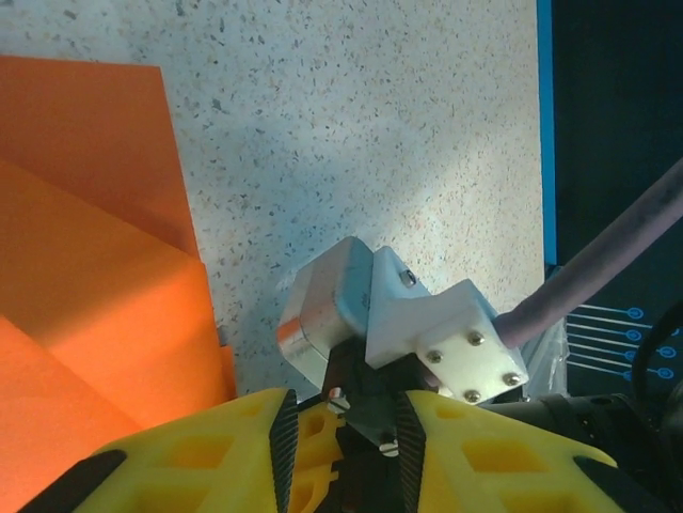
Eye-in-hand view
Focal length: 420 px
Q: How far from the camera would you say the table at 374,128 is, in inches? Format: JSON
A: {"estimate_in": 8.8}
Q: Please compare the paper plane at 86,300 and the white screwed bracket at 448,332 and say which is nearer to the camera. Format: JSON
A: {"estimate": "white screwed bracket"}
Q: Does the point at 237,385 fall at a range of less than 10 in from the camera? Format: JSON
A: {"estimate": true}
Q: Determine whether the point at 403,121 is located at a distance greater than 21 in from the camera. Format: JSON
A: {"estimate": false}
